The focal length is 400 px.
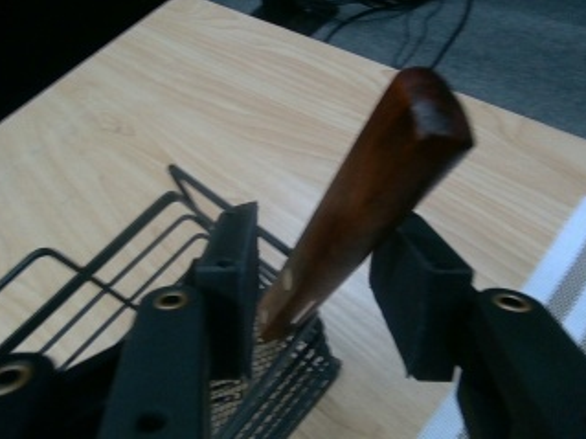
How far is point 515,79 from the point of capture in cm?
114.5

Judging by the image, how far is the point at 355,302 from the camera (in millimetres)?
258

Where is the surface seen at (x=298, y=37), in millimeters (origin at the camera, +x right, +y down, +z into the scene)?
(6, -192, 419)

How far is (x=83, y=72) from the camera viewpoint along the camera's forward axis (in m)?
0.455

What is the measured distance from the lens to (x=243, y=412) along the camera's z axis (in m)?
0.118

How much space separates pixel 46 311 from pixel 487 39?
1.432 meters

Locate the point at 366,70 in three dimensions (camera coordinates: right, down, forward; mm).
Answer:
(68, -138, 373)

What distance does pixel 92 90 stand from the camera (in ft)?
1.420

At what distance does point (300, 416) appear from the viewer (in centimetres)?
21.8

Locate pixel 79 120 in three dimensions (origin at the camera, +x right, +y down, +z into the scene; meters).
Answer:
(-0.224, -0.104, 0.409)

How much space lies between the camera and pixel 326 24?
143.2 centimetres

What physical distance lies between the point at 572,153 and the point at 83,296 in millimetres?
372

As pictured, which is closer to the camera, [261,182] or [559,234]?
[559,234]

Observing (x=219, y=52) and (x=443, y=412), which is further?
(x=219, y=52)

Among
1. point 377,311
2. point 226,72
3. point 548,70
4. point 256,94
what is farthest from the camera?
point 548,70

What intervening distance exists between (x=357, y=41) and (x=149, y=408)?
147.5 centimetres

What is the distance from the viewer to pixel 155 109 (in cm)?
39.7

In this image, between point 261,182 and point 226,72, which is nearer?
point 261,182

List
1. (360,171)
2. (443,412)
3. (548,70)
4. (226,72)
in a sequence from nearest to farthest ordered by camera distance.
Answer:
1. (360,171)
2. (443,412)
3. (226,72)
4. (548,70)

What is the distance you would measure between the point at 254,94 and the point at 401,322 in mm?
335

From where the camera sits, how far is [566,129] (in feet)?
3.372

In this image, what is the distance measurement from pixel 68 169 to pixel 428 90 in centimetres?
39.7

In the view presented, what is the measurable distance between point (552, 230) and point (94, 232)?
338 mm
